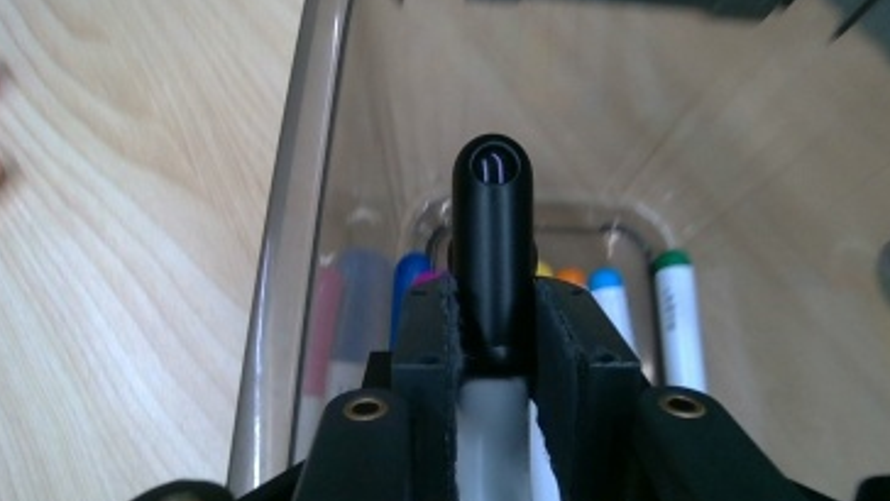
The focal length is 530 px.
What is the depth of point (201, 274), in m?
0.228
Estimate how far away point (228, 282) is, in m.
0.228
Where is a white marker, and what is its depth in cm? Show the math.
Location: (676, 272)
Opposite edges: (659, 324), (697, 320)
Apparent span = √((697 − 659)² + (324 − 320)²) = 38 px
Actual span ≈ 1.5 cm
Depth = focal length × actual span / apparent span = 530 × 1.5 / 38 = 20.9 cm
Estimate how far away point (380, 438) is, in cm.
6.4
